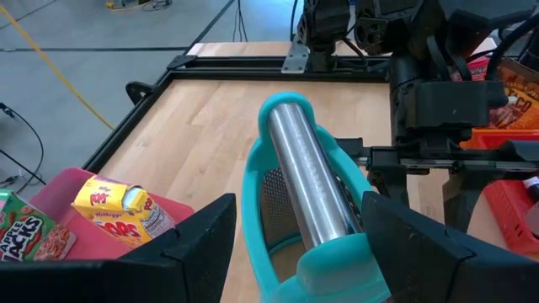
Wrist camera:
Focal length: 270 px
Operator: Align with the green packet @ (x=36, y=240): left or right?
Robot: left
Operator: Quick one: lateral offset from the jaws to the yellow cereal box @ (x=116, y=205)? A rough figure will do.
Robot: left 0.17 metres
Operator: What forward advance puts the fingertips level with the yellow cereal box @ (x=116, y=205)? A rough figure will do.
Robot: about 0.14 metres
Operator: What's the fingertip-to-target distance if the target is the pink tray @ (x=96, y=245)? A rough figure will do.
Robot: about 0.40 metres
Operator: Robot self-check: advance 0.1 metres in gripper direction; still short of the green packet @ (x=36, y=240)?
Robot: yes
